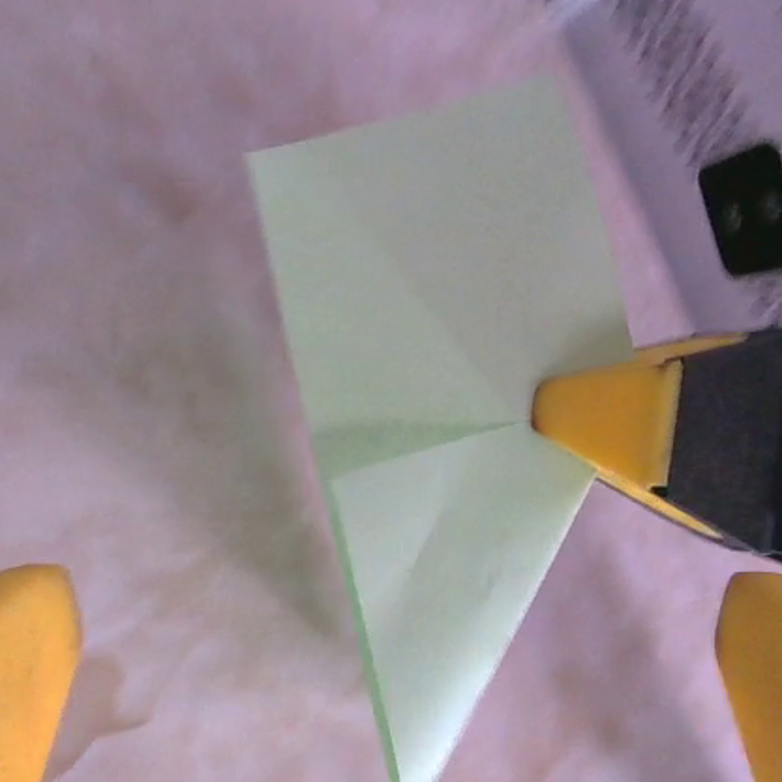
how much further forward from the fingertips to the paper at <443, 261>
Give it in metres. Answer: Looks like 0.134 metres.
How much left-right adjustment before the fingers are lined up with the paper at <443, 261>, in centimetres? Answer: For the paper at <443, 261>: 1.3 centimetres right.
